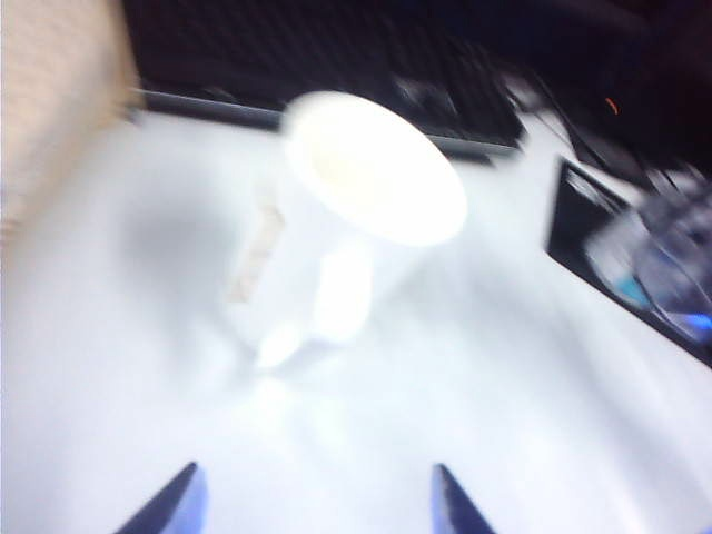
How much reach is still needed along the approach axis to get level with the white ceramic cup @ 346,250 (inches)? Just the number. 4.2
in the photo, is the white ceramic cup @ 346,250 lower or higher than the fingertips higher
